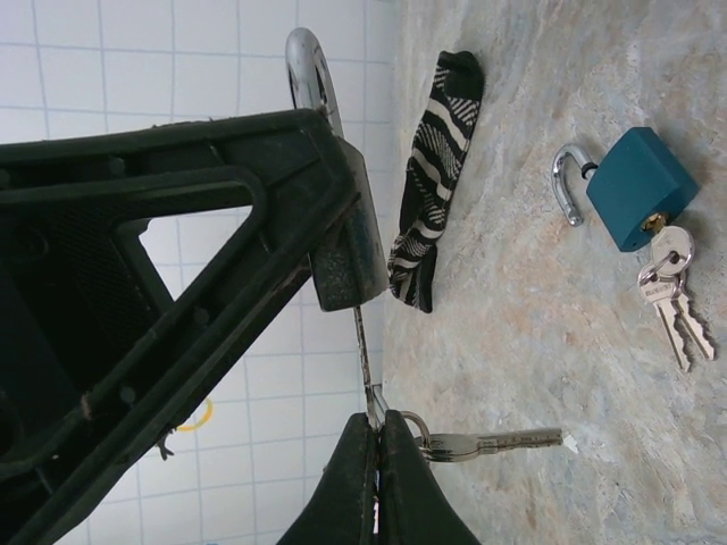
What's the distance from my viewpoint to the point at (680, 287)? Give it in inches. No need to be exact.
roughly 6 in

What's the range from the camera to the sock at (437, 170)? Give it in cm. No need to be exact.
roughly 40 cm

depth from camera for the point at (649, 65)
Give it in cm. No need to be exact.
roughly 18 cm

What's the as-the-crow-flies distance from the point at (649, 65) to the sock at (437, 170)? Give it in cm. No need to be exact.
roughly 23 cm

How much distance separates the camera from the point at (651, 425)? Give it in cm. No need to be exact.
roughly 18 cm

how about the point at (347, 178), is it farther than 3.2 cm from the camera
yes

